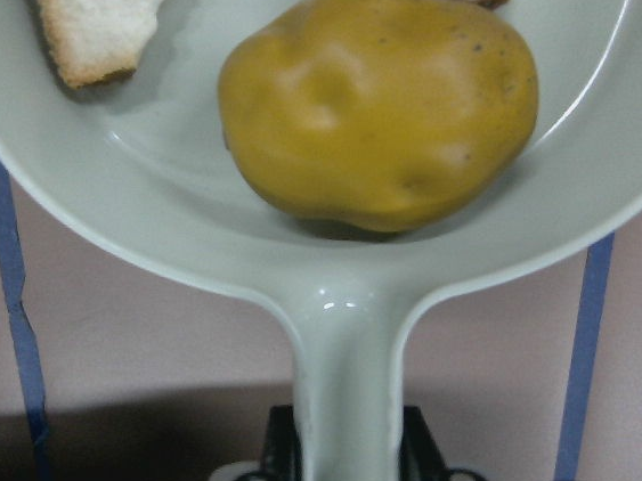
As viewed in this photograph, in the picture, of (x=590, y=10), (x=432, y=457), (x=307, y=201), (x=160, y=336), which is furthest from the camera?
(x=160, y=336)

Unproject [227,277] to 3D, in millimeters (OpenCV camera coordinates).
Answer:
(-25, 10, 143)

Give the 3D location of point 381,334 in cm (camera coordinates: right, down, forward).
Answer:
(1.6, 2.4, 13.7)

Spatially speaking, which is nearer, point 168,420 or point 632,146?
point 632,146

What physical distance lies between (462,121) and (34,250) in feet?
0.570

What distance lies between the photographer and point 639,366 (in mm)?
232

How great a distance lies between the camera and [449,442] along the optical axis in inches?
9.44

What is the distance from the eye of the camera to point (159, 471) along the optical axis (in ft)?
0.788

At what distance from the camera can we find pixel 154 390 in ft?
0.753

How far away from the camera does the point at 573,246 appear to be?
137 mm

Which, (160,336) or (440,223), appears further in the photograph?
(160,336)

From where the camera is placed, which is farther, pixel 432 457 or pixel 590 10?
pixel 590 10

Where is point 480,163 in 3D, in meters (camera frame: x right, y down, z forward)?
(0.041, -0.020, 0.139)

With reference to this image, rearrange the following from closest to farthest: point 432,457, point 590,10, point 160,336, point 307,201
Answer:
point 432,457 → point 307,201 → point 590,10 → point 160,336

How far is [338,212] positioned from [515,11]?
92 mm

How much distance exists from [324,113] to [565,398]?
0.179m

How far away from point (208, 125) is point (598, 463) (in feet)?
0.744

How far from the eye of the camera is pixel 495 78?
0.441ft

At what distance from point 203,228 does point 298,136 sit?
47 millimetres

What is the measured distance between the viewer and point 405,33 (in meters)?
0.132

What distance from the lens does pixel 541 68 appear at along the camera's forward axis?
17.6 centimetres

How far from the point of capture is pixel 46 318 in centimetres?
22.0

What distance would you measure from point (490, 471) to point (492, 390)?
4.2 cm
